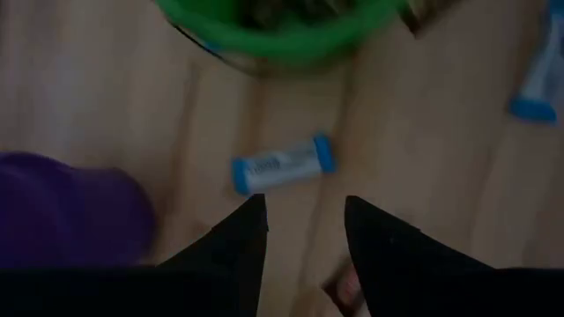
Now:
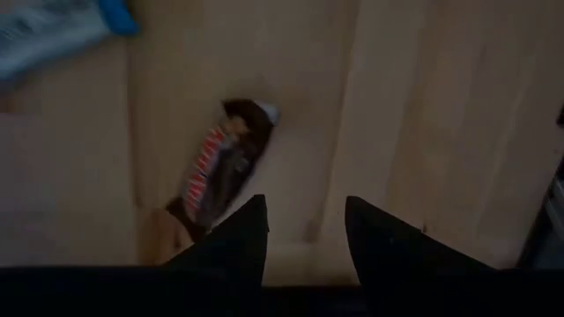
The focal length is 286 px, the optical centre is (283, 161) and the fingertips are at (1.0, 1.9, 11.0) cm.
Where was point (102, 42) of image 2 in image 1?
[313, 176]
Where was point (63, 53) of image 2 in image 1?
[291, 179]
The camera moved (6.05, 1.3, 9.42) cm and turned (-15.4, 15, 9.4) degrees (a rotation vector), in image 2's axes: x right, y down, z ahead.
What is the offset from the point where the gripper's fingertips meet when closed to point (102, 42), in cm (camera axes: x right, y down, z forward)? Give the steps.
Match in image 1: (313, 176)
Lens distortion: small
With the camera's turn undone = (313, 176) rotated by (15.4, -15, -9.4) degrees = (233, 99)
Disparity in x = 233 − 102 = 131 px
Pixels from centre = 233 − 283 = -50 px
Depth = (focal length × move right − pixels from centre × move ahead) ÷ disparity = (286 × 6.05 − (-50) × 9.42) ÷ 131 = (1730.3 − (-471)) ÷ 131 = 2201.3 ÷ 131 = 16.8 cm
Right of the camera ≈ -10.8 cm
Down from the camera ≈ -7.1 cm
Offset = (right, down, depth) − fingertips = (-10.8, -7.1, 16.8) − (1.0, 1.9, 11.0) = (-11.8, -9.0, 5.8) cm
Would the fingertips close on that exact spot? no
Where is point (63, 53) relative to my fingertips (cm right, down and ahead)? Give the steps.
Match in image 1: (291, 179)
Lens distortion: small
With the camera's turn undone = (291, 179) rotated by (15.4, -15, -9.4) degrees = (211, 105)
Disparity in x = 211 − 63 = 148 px
Pixels from centre = 211 − 283 = -72 px
Depth = (focal length × move right − pixels from centre × move ahead) ÷ disparity = (286 × 6.05 − (-72) × 9.42) ÷ 148 = (1730.3 − (-678.24)) ÷ 148 = 2408.54 ÷ 148 = 16.3 cm
Right of the camera ≈ -12.7 cm
Down from the camera ≈ -6.2 cm
Offset = (right, down, depth) − fingertips = (-12.7, -6.2, 16.3) − (1.0, 1.9, 11.0) = (-13.7, -8.1, 5.3) cm
Would the fingertips close on that exact spot? no
